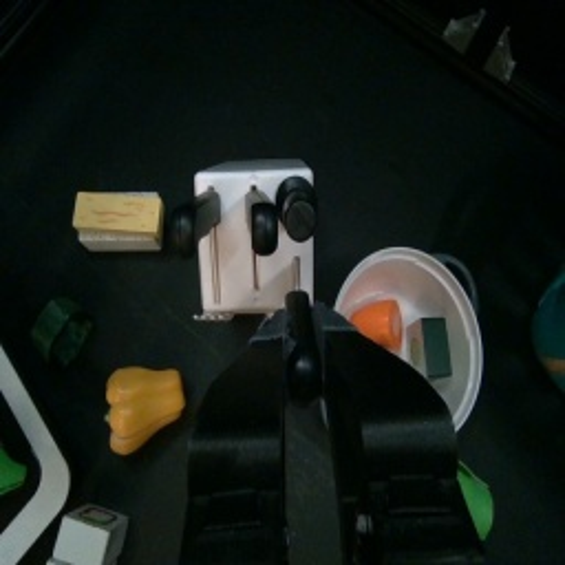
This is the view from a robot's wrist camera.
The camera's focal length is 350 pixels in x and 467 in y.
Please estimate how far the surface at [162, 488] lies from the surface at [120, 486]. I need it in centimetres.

3.7cm

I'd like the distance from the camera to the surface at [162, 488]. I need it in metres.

0.297m

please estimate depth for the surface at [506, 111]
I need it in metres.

0.379m

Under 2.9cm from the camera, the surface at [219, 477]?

no

